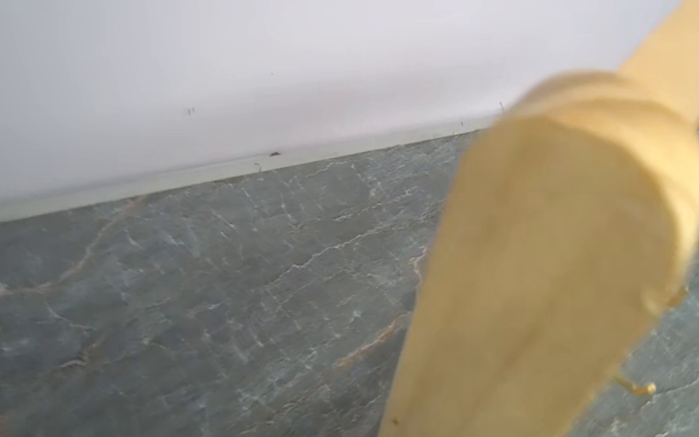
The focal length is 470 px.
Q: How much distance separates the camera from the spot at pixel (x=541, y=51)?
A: 52.7 cm
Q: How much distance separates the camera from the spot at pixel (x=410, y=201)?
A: 43.7 cm
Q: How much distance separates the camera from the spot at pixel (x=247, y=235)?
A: 40.6 cm
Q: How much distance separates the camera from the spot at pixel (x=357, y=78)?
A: 47.6 cm
